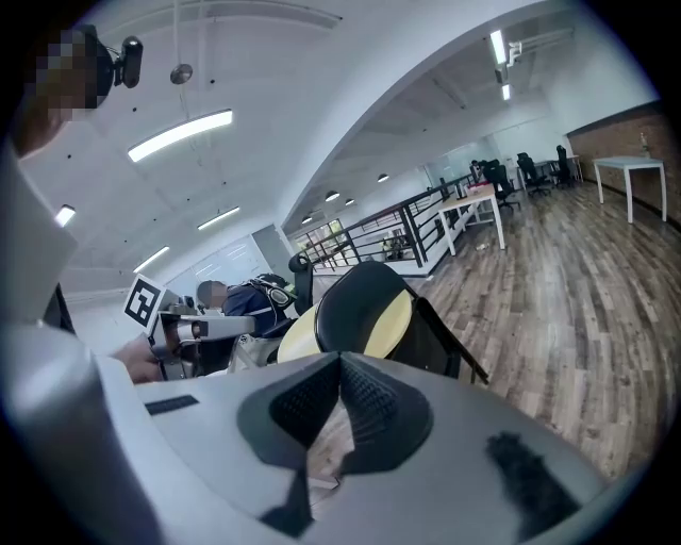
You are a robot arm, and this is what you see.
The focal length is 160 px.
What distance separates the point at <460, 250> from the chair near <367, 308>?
94.2in.
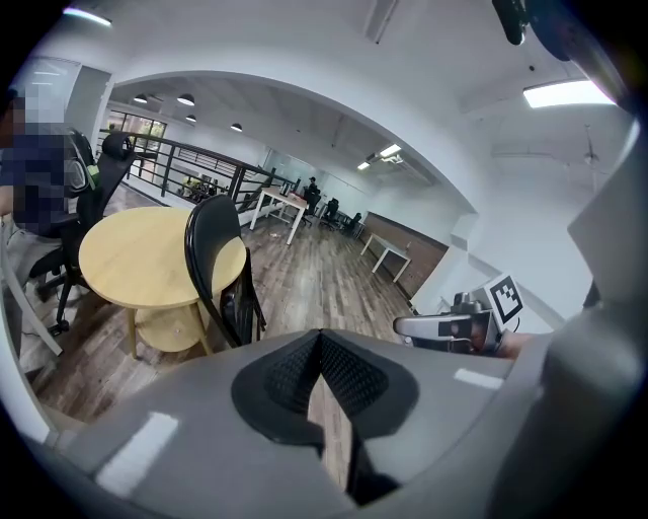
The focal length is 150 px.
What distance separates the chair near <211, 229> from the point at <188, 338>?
22.1in.
